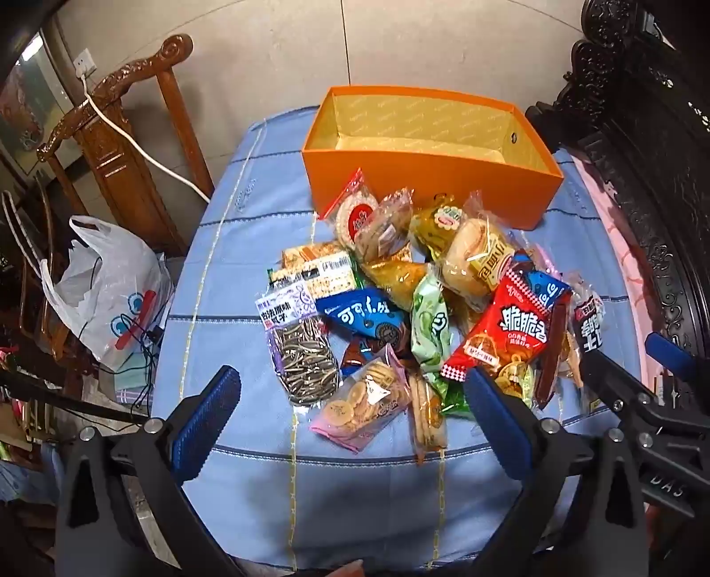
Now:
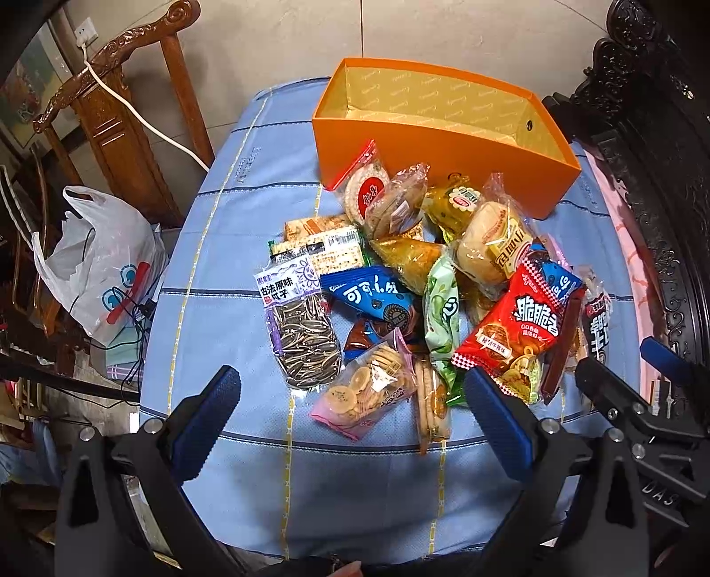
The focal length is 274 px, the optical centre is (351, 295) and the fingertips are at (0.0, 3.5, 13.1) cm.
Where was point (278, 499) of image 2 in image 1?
[284, 512]
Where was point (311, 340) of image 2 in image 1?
[310, 359]
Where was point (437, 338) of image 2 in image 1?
[424, 351]
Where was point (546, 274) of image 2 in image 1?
[531, 283]
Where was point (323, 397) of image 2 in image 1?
[322, 411]
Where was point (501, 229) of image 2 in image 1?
[482, 244]
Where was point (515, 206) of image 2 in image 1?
[496, 221]
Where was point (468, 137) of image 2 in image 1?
[451, 158]
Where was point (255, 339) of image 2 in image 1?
[258, 361]
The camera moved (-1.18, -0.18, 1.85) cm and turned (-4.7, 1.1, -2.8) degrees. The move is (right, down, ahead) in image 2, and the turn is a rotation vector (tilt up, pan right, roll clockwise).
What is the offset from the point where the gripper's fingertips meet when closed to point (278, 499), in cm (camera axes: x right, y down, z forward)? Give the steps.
Match in image 1: (284, 512)
Lens distortion: too large to triangulate
Estimated depth ≈ 22.1 cm
Right of the camera ≈ -7.7 cm
Down from the camera ≈ 21.5 cm
Offset = (right, down, depth) - fingertips = (-7.7, 21.5, 22.1) - (0.0, 3.5, 13.1) = (-7.7, 18.0, 9.0) cm
Is that point where the fingertips would close? no
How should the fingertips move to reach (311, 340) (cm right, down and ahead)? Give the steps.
Match in image 1: (310, 359)
Lens distortion: small
Corrected for the turn = (310, 359) rotated by (4.7, -1.1, 2.8) degrees = (303, 334)
Parallax in x = 303 - 311 = -8 px, too small to triangulate
Estimated depth ≈ 25.7 cm
Right of the camera = (x - centre x) · depth / focal length = (311 - 351) · 25.7 / 274 = -3.8 cm
Down from the camera = (y - centre y) · depth / focal length = (340 - 295) · 25.7 / 274 = 4.2 cm
Offset = (right, down, depth) - fingertips = (-3.8, 4.2, 25.7) - (0.0, 3.5, 13.1) = (-3.8, 0.7, 12.6) cm
Is that point where the fingertips would close? no
